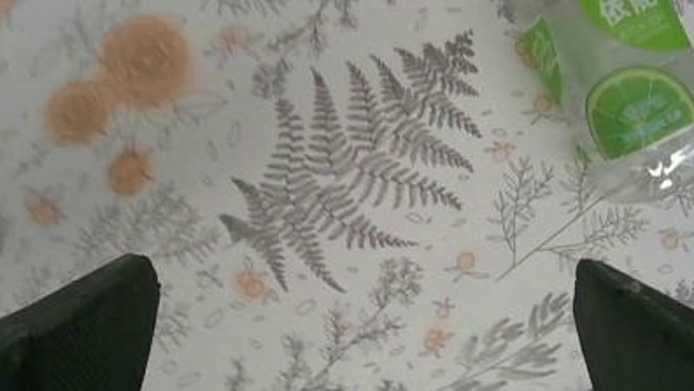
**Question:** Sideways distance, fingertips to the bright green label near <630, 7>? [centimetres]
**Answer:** right by 11.6 centimetres

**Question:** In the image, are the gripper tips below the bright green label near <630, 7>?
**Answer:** yes

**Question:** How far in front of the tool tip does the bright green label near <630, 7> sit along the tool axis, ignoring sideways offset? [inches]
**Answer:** 6.7 inches

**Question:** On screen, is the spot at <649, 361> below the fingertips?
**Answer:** yes

